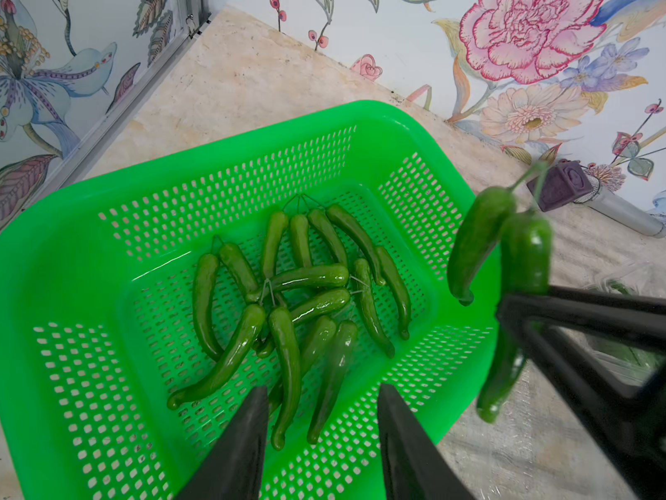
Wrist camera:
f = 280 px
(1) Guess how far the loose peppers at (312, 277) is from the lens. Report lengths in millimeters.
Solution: ~275 mm
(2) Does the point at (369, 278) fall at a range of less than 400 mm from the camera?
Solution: yes
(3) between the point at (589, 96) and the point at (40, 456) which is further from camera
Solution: the point at (589, 96)
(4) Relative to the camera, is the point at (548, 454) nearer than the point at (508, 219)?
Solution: no
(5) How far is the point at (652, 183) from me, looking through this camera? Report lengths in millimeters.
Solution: ~492 mm
